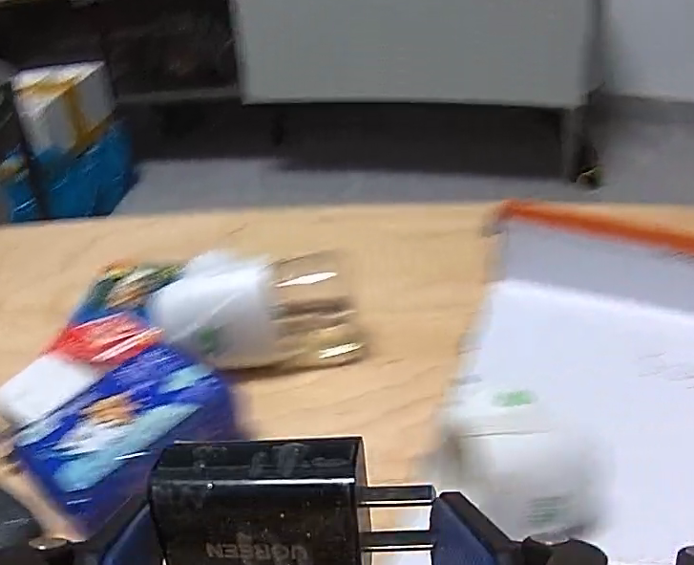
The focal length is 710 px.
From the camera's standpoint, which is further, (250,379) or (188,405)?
(250,379)

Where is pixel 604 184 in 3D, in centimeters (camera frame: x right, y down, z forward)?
(49.2, -19.2, 129.3)

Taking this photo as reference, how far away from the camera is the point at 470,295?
0.375 metres

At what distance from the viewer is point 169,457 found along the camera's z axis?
130 mm

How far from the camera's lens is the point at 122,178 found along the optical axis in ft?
4.317

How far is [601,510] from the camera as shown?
25.1cm

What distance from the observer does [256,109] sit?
1.624 meters

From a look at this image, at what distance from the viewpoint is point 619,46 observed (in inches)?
57.48

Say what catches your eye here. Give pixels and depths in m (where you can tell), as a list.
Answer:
- orange-edged tray [666,245]: 0.337 m
- white round plug [528,463]: 0.216 m
- black charger [265,520]: 0.120 m
- white-and-glass vaporizer [261,310]
- blue tin [122,424]: 0.263 m

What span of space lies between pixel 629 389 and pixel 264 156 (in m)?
1.203

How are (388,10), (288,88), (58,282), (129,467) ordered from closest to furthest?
1. (129,467)
2. (58,282)
3. (388,10)
4. (288,88)

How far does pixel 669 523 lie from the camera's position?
0.243 meters

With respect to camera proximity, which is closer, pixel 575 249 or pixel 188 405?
pixel 188 405

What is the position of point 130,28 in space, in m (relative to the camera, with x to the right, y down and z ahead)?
(-0.411, -0.500, 1.281)

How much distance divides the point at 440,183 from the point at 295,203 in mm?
269

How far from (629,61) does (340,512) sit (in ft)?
5.245

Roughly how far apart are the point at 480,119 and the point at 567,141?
318mm

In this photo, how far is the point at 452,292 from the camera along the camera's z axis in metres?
0.378
